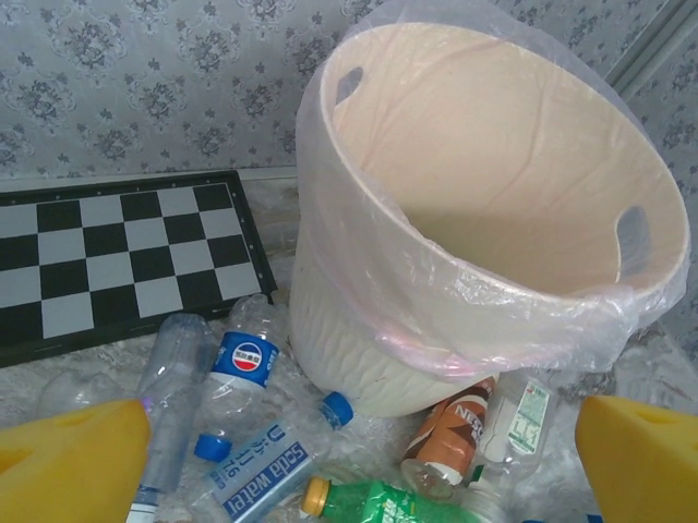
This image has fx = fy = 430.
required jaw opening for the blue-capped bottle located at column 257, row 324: 5.3 cm.
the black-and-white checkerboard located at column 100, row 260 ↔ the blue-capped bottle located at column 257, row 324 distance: 17.6 cm.
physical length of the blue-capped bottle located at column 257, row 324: 15.1 cm.
